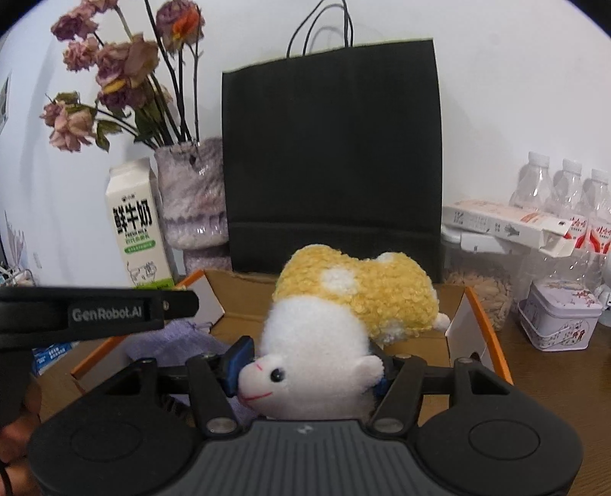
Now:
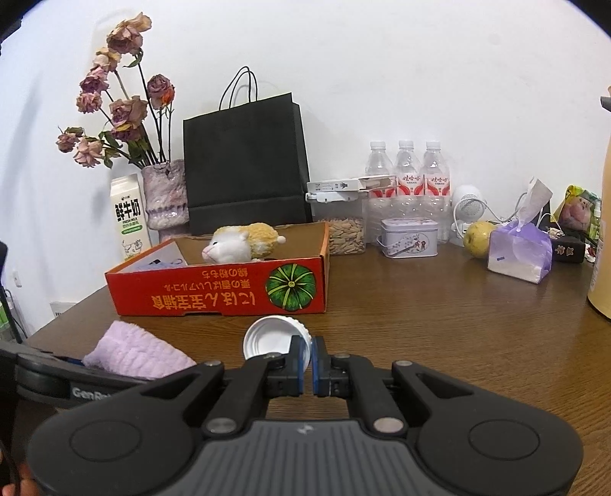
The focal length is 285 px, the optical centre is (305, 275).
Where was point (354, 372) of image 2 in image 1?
on the gripper
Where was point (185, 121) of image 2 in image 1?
[226, 75]
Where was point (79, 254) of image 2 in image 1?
[94, 248]
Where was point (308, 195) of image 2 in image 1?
[445, 234]
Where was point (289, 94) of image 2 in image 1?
[428, 42]
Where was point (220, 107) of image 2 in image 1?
[289, 54]
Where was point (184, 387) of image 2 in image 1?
on the gripper
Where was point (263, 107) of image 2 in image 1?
[374, 60]
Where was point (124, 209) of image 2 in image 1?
[127, 215]
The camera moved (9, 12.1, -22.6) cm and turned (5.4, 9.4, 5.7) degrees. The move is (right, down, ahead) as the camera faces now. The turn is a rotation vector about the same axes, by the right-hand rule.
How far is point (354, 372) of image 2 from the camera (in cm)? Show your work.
Same point in image 1: it moves with the camera, so can't triangulate
Depth ≈ 8.7 cm
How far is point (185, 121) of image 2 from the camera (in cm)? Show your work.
Same point in image 1: (226, 75)
Lens distortion: too large to triangulate
Depth ≈ 49.8 cm
